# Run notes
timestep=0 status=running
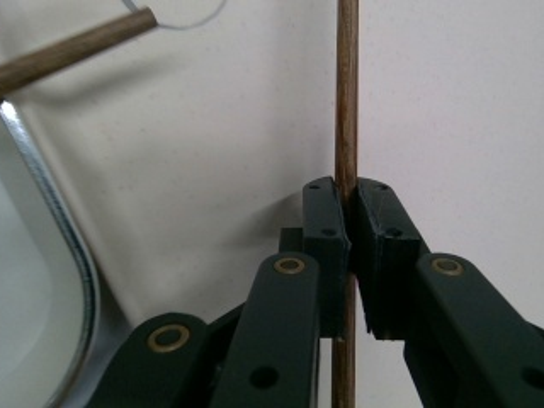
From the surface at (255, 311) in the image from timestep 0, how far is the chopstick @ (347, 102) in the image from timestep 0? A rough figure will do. 6cm.
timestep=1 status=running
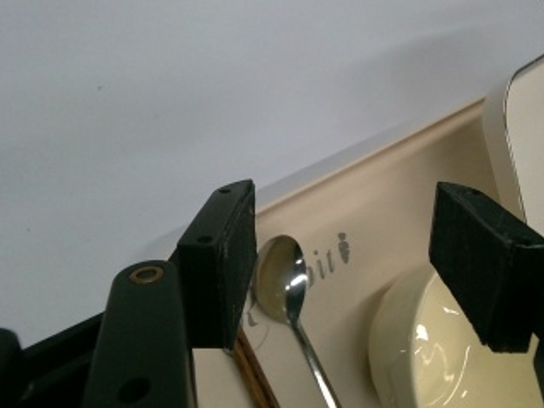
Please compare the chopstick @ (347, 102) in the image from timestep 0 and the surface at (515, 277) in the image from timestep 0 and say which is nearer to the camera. The chopstick @ (347, 102) in the image from timestep 0.
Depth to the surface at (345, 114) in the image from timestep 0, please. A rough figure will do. 9cm.
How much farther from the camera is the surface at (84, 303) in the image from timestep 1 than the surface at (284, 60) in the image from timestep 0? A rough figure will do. 7cm.
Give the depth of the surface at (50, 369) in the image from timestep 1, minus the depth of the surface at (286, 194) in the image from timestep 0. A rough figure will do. -4cm.
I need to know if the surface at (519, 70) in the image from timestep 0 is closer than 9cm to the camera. Nope.
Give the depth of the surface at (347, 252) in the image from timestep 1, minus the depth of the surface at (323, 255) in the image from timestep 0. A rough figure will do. 16cm.
